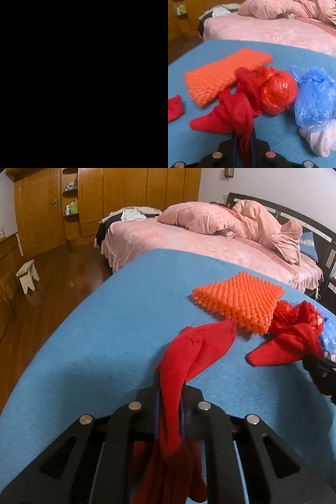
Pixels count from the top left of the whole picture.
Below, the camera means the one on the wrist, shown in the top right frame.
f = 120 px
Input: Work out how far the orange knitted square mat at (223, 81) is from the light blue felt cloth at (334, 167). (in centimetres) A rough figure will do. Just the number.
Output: 18
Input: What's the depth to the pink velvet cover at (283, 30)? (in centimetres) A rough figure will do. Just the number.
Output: 57
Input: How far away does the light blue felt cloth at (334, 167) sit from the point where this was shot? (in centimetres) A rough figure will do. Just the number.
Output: 9
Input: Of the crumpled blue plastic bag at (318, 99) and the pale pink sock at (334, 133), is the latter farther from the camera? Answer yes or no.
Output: No.
